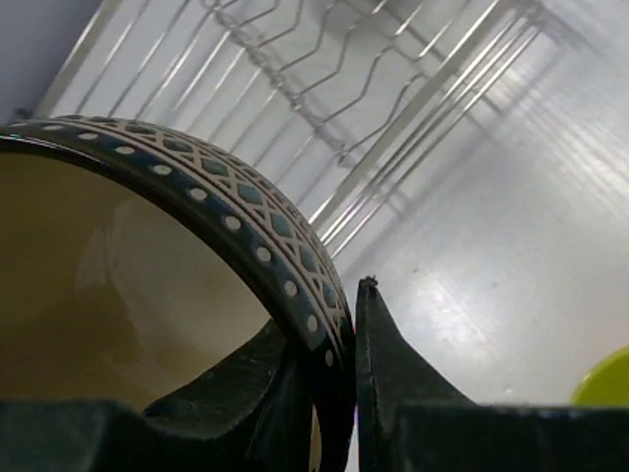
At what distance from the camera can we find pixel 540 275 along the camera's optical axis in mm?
391

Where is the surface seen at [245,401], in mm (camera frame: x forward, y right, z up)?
(77, -9, -21)

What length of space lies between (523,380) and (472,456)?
0.39 m

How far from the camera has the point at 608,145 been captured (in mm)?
372

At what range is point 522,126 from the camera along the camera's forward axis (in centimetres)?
40.7

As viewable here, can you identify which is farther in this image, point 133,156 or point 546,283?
point 546,283

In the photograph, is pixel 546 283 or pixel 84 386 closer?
pixel 84 386

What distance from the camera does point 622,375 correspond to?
0.29 metres

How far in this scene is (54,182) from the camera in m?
0.15

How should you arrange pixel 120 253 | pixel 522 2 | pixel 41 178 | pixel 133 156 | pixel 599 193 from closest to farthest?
1. pixel 133 156
2. pixel 41 178
3. pixel 120 253
4. pixel 599 193
5. pixel 522 2

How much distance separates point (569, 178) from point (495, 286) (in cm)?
9.0

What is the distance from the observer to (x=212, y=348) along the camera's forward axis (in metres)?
0.17

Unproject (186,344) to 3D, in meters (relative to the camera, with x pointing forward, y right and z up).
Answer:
(0.174, -0.037, -0.031)

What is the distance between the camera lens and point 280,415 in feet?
0.23

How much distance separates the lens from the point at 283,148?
1.751ft

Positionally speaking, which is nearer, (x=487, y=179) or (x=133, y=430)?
(x=133, y=430)

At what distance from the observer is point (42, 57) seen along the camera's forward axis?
0.76 m

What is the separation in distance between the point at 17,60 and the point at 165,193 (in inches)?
30.10

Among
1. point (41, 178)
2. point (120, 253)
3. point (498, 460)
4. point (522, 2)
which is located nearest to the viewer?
point (498, 460)

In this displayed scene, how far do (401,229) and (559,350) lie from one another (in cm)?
14.6

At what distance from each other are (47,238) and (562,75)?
0.35 metres

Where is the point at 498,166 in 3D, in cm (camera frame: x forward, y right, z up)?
(41.5, 13.3, 5.0)
